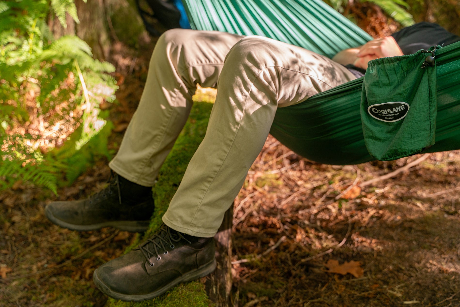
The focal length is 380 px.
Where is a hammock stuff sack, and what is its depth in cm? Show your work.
Position in the image: (399, 105)
Opposite edges: (388, 160), (409, 54)
Apparent size = √((409 - 388)² + (160 - 54)²) = 108 px
Actual size ≈ 20.1 cm
Distance from the camera = focal length · actual size / apparent size = 380 · 20.1 / 108 = 70.7 cm
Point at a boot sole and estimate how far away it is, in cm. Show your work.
Position in the image: (159, 291)
Opposite edges: (102, 292), (215, 268)
Apparent size = √((215 - 102)² + (292 - 268)²) = 116 px
Actual size ≈ 27.5 cm
Distance from the camera = focal length · actual size / apparent size = 380 · 27.5 / 116 = 90.1 cm
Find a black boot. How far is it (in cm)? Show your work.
Position in the image: (157, 266)
Opposite edges: (98, 286), (214, 246)
Apparent size = √((214 - 98)² + (286 - 246)²) = 123 px
Actual size ≈ 29.2 cm
Distance from the camera = focal length · actual size / apparent size = 380 · 29.2 / 123 = 90.2 cm
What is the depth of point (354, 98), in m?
0.810
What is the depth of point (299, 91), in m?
0.844
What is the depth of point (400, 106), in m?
0.707
